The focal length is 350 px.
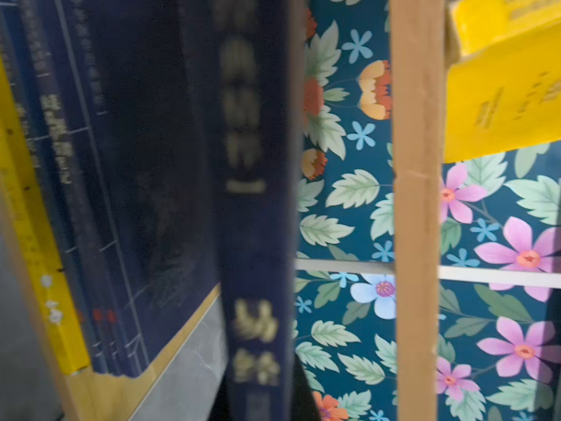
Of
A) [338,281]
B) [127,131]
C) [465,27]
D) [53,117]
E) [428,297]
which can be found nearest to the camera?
[465,27]

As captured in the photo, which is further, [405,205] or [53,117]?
[53,117]

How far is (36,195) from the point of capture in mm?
145

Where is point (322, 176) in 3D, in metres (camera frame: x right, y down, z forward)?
(0.052, -0.042, 0.448)

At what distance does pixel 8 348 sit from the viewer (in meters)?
0.188

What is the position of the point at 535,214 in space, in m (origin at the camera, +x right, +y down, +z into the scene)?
(0.272, 0.002, 0.405)

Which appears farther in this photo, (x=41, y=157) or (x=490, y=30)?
(x=41, y=157)

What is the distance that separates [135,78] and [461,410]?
23.07 inches

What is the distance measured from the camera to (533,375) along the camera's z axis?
1.587ft

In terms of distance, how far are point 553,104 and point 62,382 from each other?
0.260 meters

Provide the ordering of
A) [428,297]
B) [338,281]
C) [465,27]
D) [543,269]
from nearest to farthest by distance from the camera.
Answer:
[465,27], [428,297], [543,269], [338,281]

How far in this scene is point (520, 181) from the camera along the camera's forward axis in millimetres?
394

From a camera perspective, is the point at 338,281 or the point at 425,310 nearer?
the point at 425,310

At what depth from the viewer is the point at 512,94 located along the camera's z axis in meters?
0.139

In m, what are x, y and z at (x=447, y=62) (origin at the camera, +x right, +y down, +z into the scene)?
(0.036, -0.030, 0.077)

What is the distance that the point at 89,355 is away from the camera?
17.6 centimetres

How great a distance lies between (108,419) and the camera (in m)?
0.212

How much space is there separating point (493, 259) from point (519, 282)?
0.153m

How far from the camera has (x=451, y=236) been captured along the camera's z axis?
44.2cm

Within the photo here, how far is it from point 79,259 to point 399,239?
0.131 meters

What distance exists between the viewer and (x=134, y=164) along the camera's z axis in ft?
0.492

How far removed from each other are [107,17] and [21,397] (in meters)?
0.198

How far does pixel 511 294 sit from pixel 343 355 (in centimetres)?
23.6
